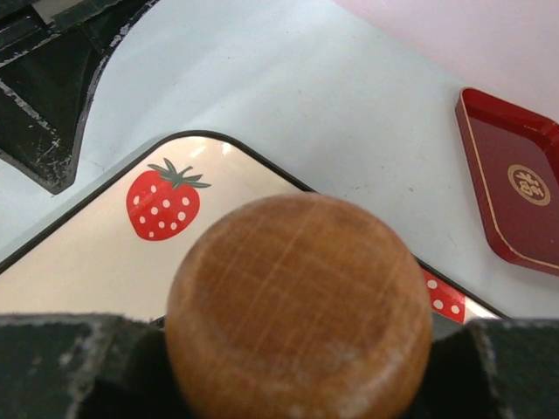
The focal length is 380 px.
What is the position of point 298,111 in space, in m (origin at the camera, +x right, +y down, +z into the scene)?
(0.018, -0.093, 0.356)

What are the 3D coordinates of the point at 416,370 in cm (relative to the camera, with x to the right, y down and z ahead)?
(2.1, 2.5, 5.7)

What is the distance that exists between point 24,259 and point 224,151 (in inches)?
5.73

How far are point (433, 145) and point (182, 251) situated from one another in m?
0.284

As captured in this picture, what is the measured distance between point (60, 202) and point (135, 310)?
0.087m

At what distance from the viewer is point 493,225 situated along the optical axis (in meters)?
0.317

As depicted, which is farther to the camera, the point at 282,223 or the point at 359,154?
the point at 359,154

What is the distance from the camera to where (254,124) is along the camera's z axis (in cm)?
33.0

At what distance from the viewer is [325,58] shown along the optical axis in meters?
0.420

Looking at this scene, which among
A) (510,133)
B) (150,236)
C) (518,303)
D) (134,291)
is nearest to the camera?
(134,291)

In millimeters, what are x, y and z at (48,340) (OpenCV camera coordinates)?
(-24, 14, 40)

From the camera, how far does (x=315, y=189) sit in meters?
0.305

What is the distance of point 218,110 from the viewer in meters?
0.328

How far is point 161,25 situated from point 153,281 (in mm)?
266

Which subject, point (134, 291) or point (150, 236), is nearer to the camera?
point (134, 291)

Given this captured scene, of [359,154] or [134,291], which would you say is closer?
[134,291]

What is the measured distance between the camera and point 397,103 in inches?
16.19

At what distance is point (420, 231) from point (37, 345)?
30.8cm

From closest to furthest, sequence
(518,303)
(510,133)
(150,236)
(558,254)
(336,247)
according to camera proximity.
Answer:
(336,247) → (150,236) → (518,303) → (558,254) → (510,133)

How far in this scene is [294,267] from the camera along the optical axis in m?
0.063

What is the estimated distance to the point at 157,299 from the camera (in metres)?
0.222

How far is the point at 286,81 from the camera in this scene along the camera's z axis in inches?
14.82

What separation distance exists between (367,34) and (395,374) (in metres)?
0.501
